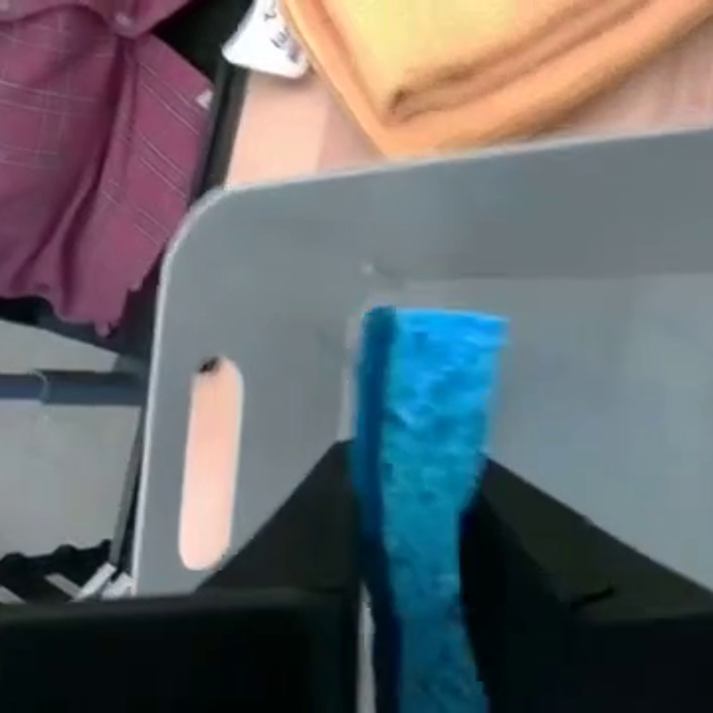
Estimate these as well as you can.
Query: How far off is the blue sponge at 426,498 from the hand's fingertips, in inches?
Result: 1.1 in.
